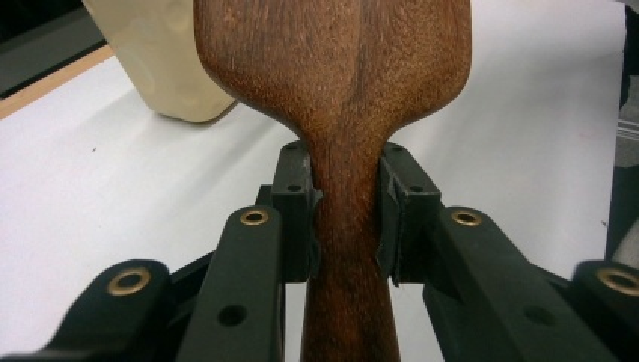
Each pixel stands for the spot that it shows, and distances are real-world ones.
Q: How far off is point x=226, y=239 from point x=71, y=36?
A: 1.836 meters.
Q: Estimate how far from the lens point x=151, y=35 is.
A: 0.218 meters.
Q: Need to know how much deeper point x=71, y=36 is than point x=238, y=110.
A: 1.133 meters.
